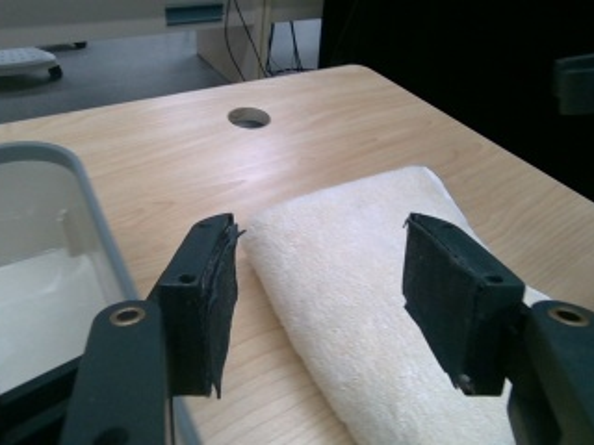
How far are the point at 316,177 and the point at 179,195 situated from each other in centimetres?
13.3

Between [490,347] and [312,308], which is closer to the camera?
[490,347]

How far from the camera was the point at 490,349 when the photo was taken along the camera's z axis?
0.075 m

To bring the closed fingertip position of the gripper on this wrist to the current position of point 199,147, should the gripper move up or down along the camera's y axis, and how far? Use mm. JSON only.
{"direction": "up", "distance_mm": 85}

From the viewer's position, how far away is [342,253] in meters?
0.258

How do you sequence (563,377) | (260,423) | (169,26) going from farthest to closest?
(169,26) > (260,423) > (563,377)

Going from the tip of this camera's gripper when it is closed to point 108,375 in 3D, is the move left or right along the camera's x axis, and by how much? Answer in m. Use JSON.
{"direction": "left", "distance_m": 0.030}

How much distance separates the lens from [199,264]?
3.02 inches

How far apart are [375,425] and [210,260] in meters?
0.157

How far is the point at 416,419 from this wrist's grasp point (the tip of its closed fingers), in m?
0.125

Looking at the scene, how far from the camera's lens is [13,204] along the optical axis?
0.815ft

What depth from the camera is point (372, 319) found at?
22.6 cm

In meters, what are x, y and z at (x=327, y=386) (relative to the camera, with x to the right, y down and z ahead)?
(0.016, 0.088, 0.217)

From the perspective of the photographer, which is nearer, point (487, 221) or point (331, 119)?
point (487, 221)

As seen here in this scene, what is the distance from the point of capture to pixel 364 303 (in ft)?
0.762

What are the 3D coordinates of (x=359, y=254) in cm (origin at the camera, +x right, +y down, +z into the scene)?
(3.9, 2.1, 25.9)

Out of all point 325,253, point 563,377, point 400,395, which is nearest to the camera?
point 563,377

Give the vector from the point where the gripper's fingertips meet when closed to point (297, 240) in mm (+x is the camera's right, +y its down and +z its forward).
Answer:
(-4, 4, 147)

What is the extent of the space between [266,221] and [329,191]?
0.184 ft

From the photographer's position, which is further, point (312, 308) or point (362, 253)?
point (362, 253)

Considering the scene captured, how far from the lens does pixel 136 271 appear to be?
286mm

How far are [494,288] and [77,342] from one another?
0.244 metres

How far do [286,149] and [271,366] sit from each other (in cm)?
24.5

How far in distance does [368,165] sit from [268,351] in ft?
0.785

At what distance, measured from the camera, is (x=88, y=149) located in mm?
384

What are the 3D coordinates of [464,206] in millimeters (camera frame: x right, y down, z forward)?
(161, -15, 394)

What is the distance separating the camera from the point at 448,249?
0.085 metres
